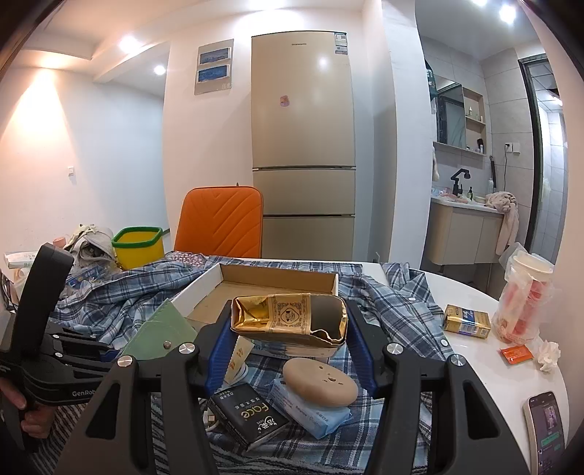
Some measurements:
Estimate depth: the spot at pixel (269, 53). (in cm)
85.0cm
Can you measure the spot at pixel (393, 311) to the spot at pixel (318, 270) in cm?
23.4cm
closer one? the spot at pixel (330, 352) / the spot at pixel (318, 270)
the spot at pixel (330, 352)
